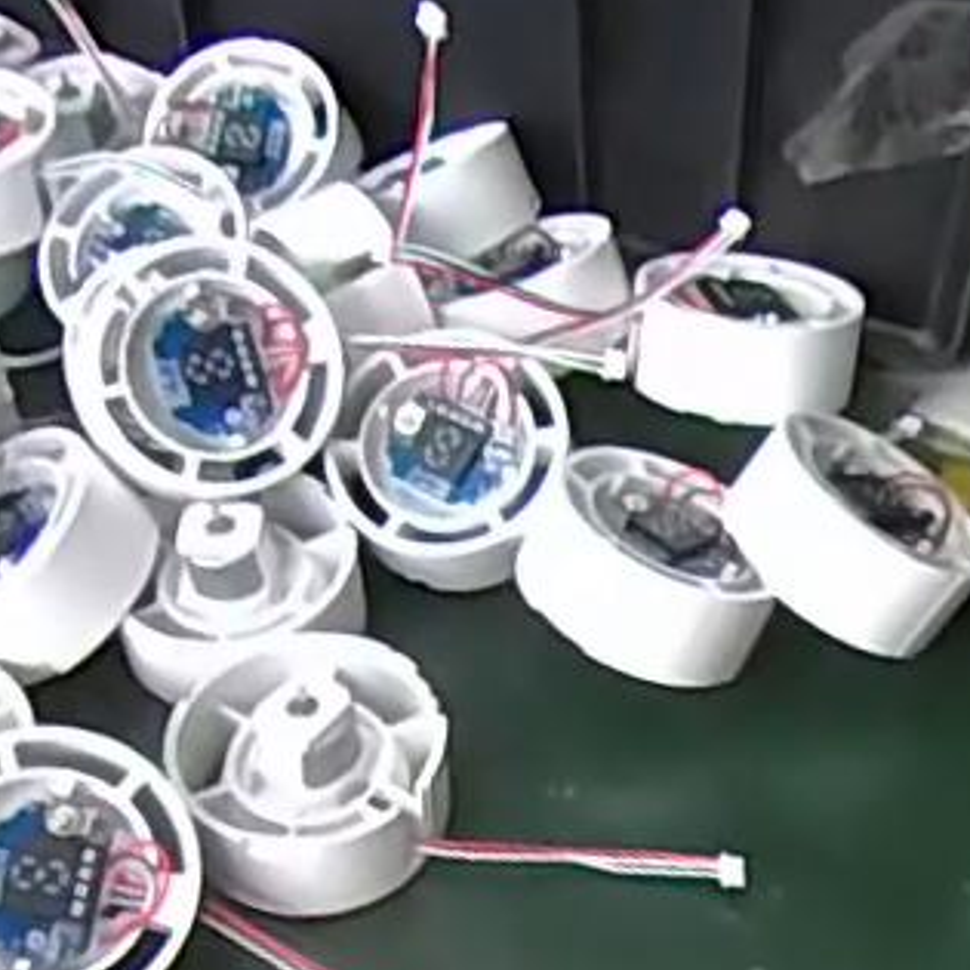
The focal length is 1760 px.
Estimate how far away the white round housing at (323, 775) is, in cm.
35.7
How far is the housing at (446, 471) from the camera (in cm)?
39.4
